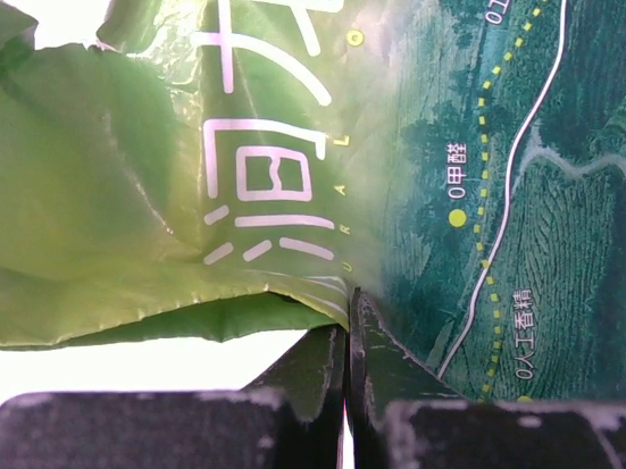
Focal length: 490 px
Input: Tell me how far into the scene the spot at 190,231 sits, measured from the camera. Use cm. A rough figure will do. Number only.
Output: 15
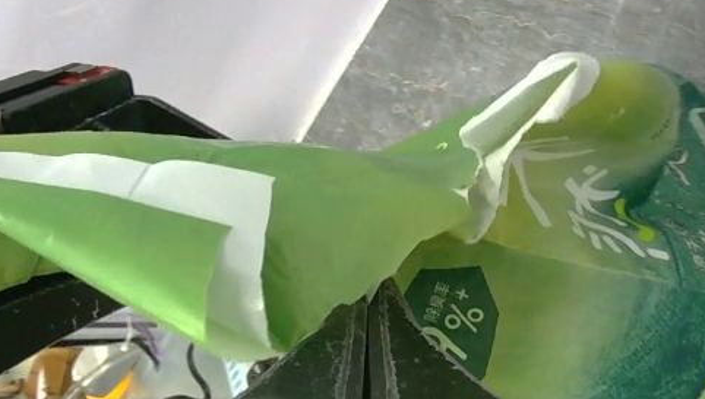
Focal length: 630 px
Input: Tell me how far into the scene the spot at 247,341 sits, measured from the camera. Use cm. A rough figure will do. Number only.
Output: 12
